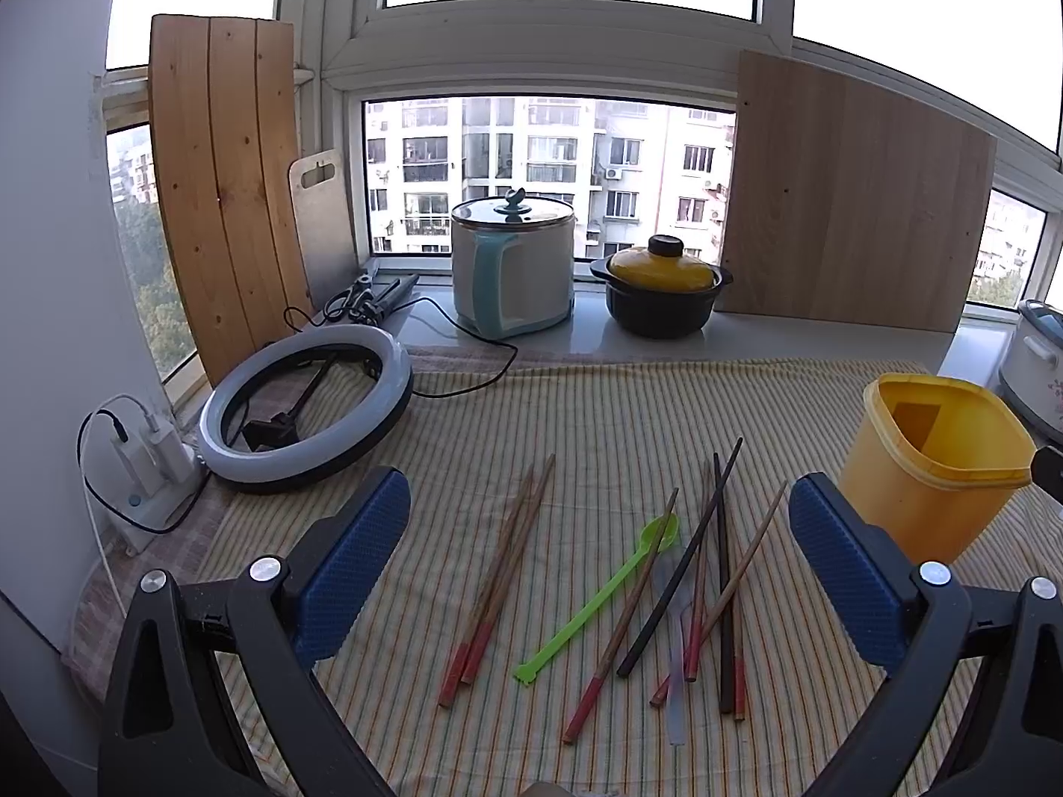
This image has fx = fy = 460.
Longest visible extent of the yellow lid at x=657, y=267, in mm? Reply in plain English.
Answer:
Best guess, 134 millimeters.
Can you see whether the striped cloth at x=628, y=432 or the green long-handled spoon is farther from the camera? Reply in plain English.
Answer:
The striped cloth is deeper.
The green long-handled spoon at x=528, y=671 and the yellow tub at x=910, y=459: distance, in mm? Reply in plain English.
Answer:
approx 263 millimeters
Give me the depth of the yellow tub. Give it in mm. Reply in plain English.
Answer:
I'd say 219 millimeters.
